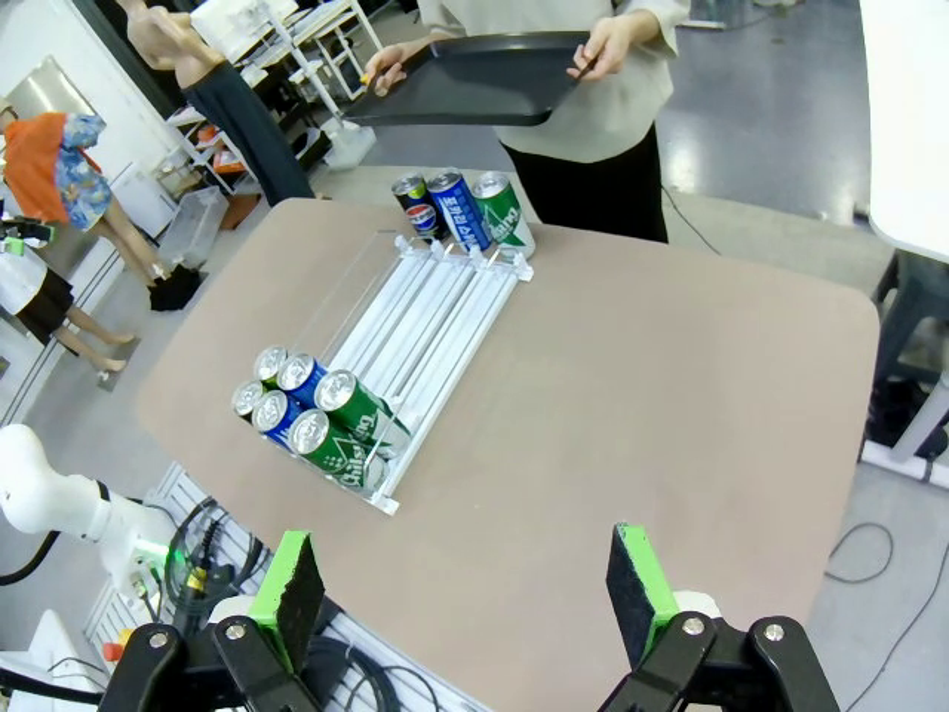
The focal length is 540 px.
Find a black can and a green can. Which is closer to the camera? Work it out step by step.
Black can: pixel (409, 189), depth ≈ 76.4 cm
Green can: pixel (496, 196), depth ≈ 66.6 cm
Compare the depths: 66.6 < 76.4
Answer: green can
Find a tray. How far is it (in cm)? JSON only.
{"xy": [493, 80], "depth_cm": 68.0}
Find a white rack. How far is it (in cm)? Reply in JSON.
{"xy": [417, 330], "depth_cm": 76.0}
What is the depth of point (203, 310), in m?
1.05
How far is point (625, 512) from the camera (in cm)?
52.5
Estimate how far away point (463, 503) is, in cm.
59.9
